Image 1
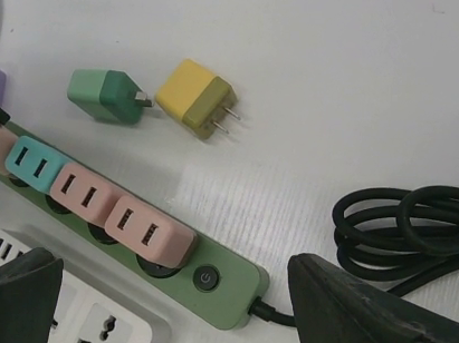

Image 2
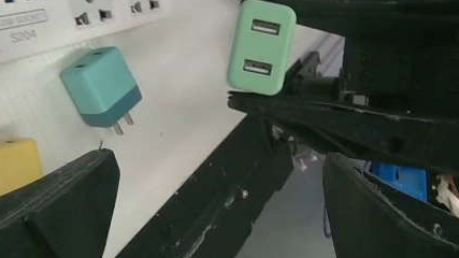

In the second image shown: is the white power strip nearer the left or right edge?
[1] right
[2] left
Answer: [2]
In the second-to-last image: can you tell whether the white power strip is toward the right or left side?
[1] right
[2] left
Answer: [2]
